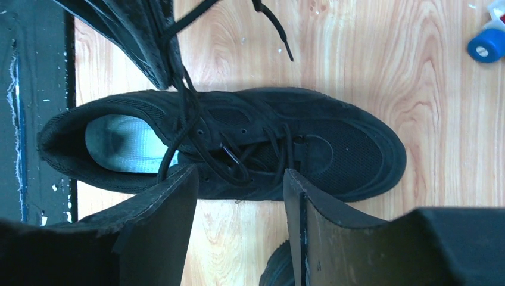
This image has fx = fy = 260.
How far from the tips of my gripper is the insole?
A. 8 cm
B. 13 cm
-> B. 13 cm
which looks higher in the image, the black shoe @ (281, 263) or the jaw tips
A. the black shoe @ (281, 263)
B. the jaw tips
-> B. the jaw tips
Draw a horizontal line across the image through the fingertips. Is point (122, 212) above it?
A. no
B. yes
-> A. no
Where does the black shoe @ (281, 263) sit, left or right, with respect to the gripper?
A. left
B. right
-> B. right
